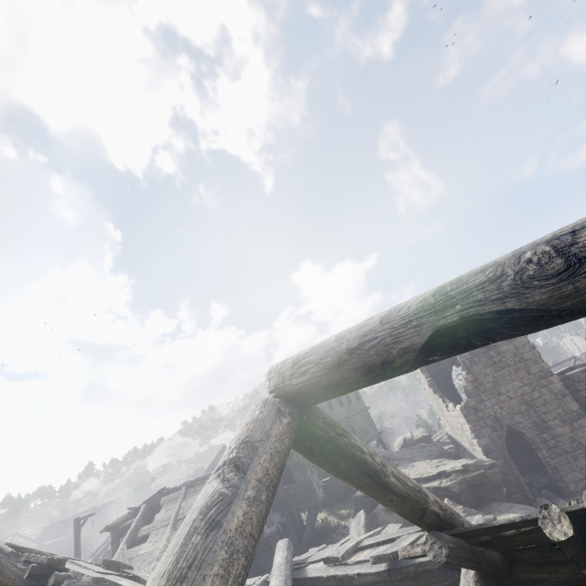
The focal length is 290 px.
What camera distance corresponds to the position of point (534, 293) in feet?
4.76

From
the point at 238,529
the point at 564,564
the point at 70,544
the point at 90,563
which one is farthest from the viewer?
the point at 70,544

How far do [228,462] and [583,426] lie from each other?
75.3 ft

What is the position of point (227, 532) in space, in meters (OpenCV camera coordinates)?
(-0.33, 1.21, 1.48)

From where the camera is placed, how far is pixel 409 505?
3.33 m

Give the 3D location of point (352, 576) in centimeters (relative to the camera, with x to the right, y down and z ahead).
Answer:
(115, 553, 571)

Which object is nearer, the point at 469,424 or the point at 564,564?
the point at 564,564

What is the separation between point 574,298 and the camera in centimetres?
139

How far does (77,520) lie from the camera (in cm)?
2208

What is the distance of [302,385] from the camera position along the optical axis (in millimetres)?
2221

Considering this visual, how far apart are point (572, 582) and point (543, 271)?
562 centimetres

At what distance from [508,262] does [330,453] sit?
6.88 feet

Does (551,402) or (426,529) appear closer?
(426,529)

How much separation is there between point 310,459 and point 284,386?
0.88m

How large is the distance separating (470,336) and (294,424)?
1.37 metres

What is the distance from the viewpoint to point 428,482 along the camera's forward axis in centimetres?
1611

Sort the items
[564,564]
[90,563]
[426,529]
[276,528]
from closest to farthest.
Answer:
[426,529] → [564,564] → [90,563] → [276,528]

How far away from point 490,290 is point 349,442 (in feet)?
6.37

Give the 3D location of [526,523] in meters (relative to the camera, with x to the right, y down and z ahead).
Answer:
(2.60, 2.56, 3.26)

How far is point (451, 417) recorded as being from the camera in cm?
1984

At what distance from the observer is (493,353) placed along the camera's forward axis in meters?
18.6

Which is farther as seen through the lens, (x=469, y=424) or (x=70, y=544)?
(x=70, y=544)

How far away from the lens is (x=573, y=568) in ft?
13.5
